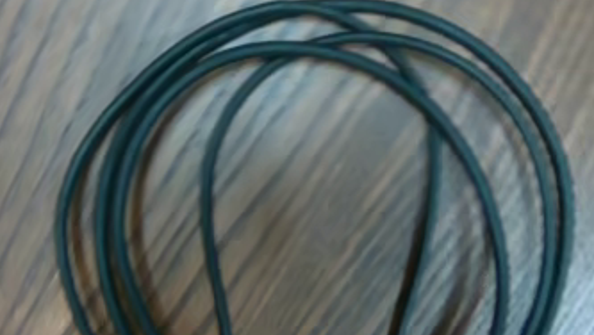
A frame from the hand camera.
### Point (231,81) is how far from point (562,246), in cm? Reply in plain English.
Straight-line distance, point (562,246) to point (231,81): 11.2 centimeters.

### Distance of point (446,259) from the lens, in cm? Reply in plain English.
The z-distance from the camera to point (446,259) is 17.4 centimeters.

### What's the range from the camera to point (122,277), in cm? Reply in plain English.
Seen from the camera, point (122,277) lies at a depth of 17.2 centimeters.

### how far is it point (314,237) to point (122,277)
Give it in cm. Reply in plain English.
Measured point to point, point (314,237) and point (122,277) are 5.8 centimeters apart.

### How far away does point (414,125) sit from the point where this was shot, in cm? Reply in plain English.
From the lens, point (414,125) is about 17.3 centimeters away.

